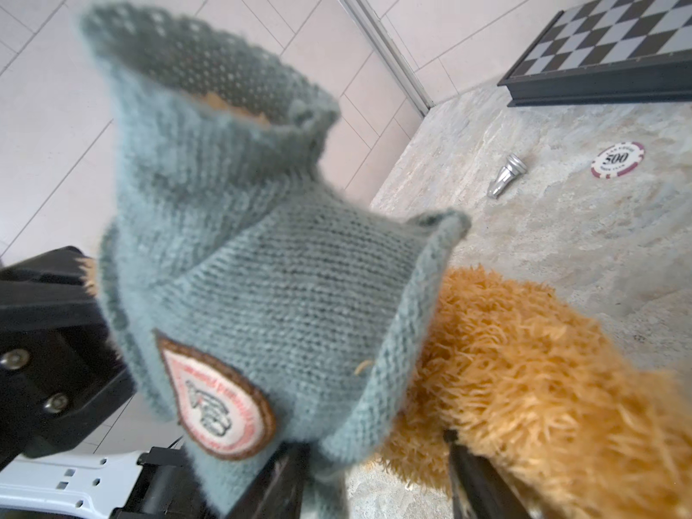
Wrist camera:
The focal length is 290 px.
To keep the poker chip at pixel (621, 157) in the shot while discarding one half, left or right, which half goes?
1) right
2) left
2
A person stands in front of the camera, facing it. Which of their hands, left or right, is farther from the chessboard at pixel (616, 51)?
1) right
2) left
1
